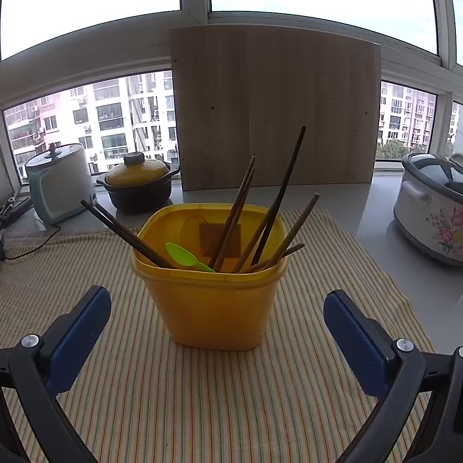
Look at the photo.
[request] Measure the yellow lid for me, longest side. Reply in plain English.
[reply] 138 millimetres.
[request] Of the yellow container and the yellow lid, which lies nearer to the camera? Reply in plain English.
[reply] The yellow container is closest.
